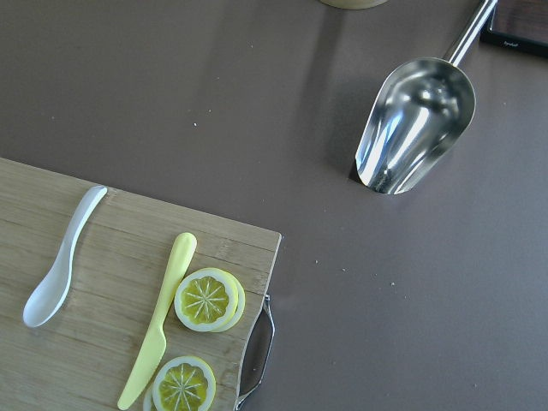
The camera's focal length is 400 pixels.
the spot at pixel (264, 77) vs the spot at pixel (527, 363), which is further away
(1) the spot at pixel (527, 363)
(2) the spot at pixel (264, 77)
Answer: (2)
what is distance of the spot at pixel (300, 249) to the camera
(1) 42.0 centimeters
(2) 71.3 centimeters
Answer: (1)
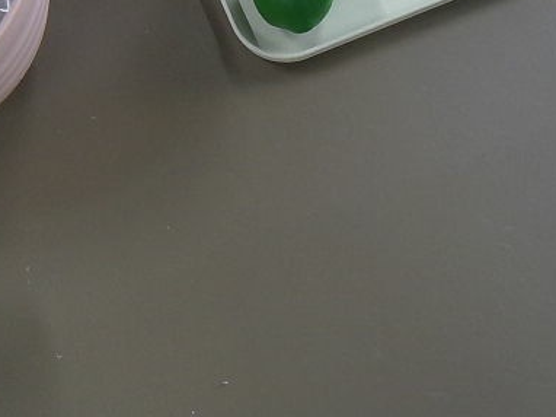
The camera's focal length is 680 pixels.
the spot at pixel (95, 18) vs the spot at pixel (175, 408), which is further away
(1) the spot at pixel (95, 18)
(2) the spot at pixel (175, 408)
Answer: (1)
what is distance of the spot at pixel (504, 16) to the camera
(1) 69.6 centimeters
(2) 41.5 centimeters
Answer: (2)
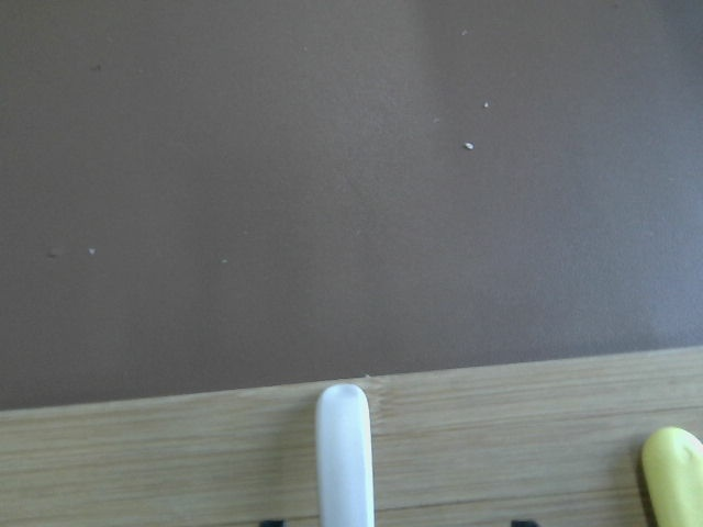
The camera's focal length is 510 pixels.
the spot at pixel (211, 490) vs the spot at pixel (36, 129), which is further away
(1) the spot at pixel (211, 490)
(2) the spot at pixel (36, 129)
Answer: (2)
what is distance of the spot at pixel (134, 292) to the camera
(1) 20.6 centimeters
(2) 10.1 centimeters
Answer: (1)
